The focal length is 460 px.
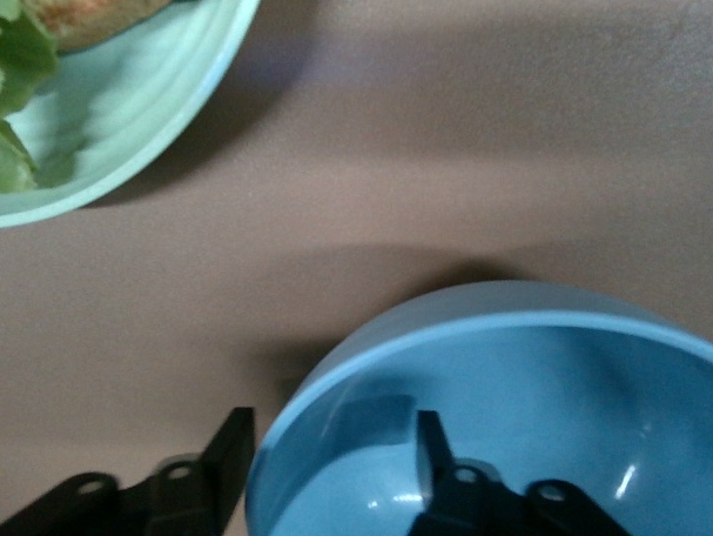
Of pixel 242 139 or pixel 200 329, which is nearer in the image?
pixel 242 139

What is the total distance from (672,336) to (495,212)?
62 millimetres

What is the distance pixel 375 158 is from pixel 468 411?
0.091m

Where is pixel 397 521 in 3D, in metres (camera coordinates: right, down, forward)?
(0.015, 0.089, 0.158)

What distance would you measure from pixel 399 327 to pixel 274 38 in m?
0.084

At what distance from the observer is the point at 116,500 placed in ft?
0.352

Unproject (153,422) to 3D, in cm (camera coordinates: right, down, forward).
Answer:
(-8.1, 6.2, 18.1)

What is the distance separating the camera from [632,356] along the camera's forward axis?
12.9 cm

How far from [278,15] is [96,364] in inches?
5.49

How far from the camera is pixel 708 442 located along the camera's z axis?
0.116 metres

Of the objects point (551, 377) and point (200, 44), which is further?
point (551, 377)

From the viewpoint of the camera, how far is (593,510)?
3.87 inches

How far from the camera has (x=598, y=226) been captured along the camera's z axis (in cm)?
13.3

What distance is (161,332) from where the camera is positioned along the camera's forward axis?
163 millimetres

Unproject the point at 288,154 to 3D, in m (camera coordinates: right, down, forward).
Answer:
(-0.020, -0.033, 0.134)

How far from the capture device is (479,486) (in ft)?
0.359

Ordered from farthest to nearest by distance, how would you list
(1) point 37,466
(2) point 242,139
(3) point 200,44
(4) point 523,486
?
1. (1) point 37,466
2. (4) point 523,486
3. (2) point 242,139
4. (3) point 200,44

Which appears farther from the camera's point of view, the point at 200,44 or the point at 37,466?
the point at 37,466

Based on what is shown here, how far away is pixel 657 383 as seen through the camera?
125mm

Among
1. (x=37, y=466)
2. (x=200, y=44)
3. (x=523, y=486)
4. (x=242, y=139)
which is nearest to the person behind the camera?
(x=200, y=44)

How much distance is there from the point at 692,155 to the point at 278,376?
146mm

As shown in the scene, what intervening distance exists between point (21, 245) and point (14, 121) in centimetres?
4.7

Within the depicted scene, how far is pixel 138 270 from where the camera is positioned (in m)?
0.154
